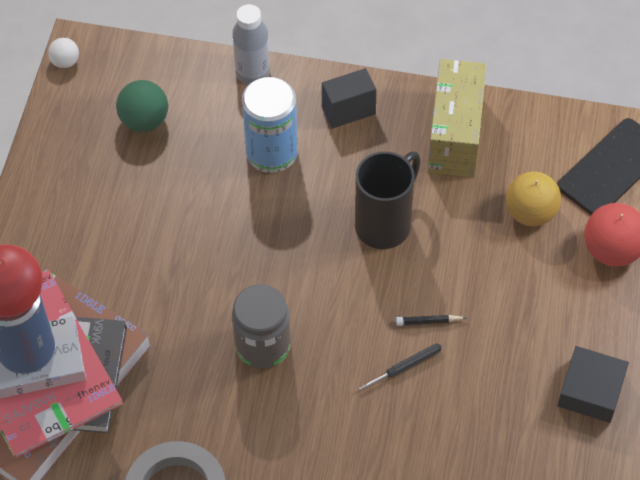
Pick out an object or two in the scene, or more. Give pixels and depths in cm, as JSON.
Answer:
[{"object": "box", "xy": [348, 98], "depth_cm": 212.4}, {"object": "pencil", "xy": [427, 319], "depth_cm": 201.2}]

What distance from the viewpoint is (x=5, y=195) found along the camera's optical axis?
6.954 ft

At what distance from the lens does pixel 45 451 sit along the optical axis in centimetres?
190.5

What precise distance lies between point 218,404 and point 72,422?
17.7 centimetres

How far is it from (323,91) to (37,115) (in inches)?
14.76

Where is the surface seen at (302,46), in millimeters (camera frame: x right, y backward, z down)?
(-34, -3240, -373)

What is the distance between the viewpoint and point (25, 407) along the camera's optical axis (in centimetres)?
190.4

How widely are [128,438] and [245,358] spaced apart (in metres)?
0.165

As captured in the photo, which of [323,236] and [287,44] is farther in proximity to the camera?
[287,44]

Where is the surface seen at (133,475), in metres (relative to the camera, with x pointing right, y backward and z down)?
(-0.211, -1.896, 0.266)

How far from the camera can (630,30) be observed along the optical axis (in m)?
3.253

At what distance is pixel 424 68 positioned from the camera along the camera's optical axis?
321.0 centimetres

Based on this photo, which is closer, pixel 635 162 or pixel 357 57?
pixel 635 162

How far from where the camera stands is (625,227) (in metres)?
2.006

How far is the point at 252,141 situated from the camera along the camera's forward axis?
2083 mm

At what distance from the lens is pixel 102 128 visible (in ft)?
7.124

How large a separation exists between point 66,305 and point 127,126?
0.283 meters

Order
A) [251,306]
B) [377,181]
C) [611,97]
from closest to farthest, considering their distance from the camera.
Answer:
1. [251,306]
2. [377,181]
3. [611,97]
